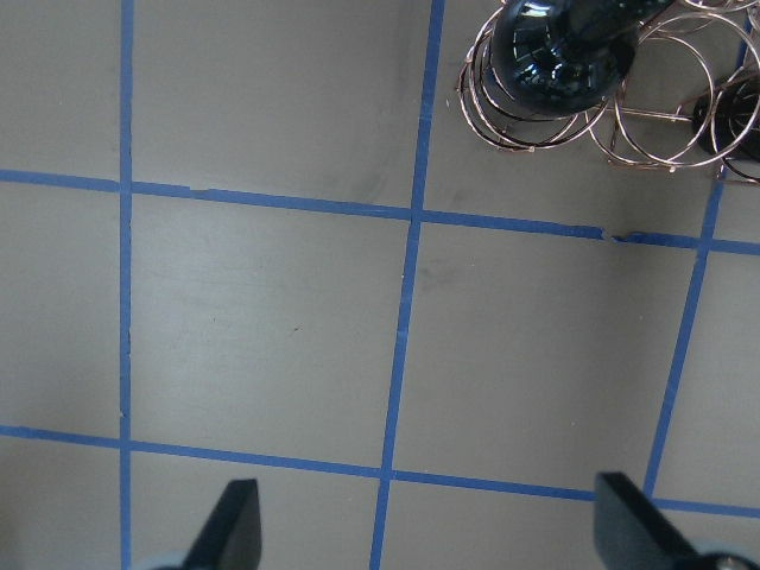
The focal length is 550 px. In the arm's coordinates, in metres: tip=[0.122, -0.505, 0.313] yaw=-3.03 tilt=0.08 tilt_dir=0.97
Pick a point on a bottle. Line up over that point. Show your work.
Bottle: at (563, 54)
Where the gripper would land: (417, 296)
Error right in the image ~ 0.067 m
Error up in the image ~ 0.148 m
Image right, in the arm's axes = (cos(yaw), sin(yaw)) = (cos(-3.03), sin(-3.03)) = (-0.994, -0.111)
Image up, in the arm's axes = (-sin(yaw), cos(yaw)) = (0.111, -0.994)
Move = error right * image right + error up * image up = 0.067 * (-0.994, -0.111) + 0.148 * (0.111, -0.994) = (-0.050, -0.155) m
Goal = tip + move = (0.122, -0.505) + (-0.050, -0.155) = (0.072, -0.660) m
Distance to move = sqrt((-0.050)**2 + (-0.155)**2) = 0.163 m
Lined up before moving (within 0.02 m)? 0.163 >= 0.02, so no
